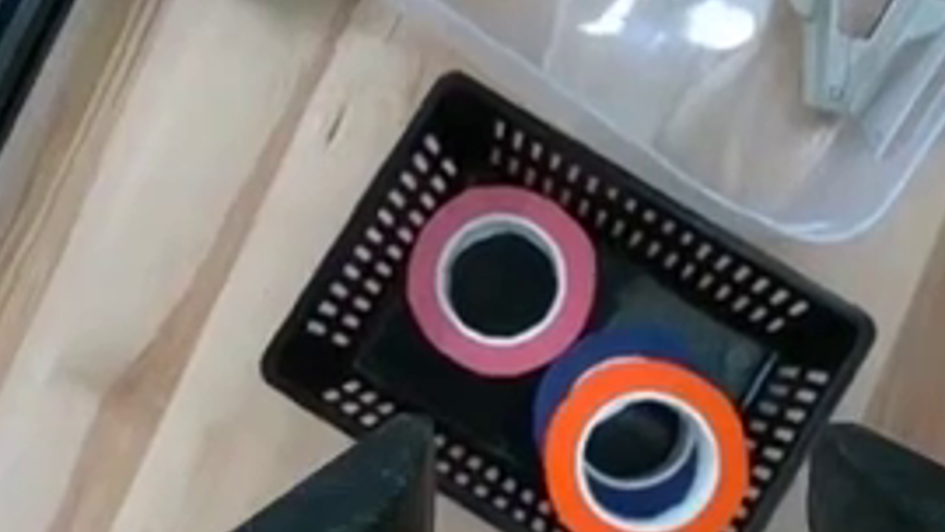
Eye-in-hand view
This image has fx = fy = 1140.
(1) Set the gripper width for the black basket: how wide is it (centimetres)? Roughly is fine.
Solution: 15
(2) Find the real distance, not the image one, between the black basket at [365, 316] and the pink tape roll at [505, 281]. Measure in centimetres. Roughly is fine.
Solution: 5
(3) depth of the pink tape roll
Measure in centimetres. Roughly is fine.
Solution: 38
